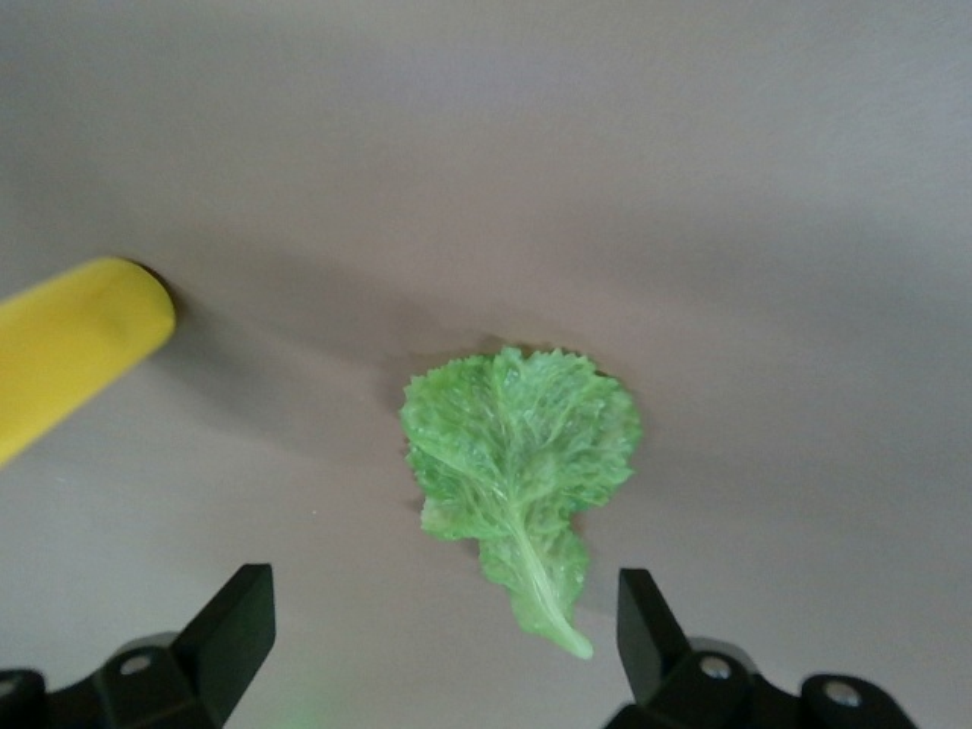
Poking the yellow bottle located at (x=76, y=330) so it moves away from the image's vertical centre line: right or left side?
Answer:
Right.
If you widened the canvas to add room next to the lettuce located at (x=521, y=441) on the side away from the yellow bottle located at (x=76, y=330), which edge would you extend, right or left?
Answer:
Right.
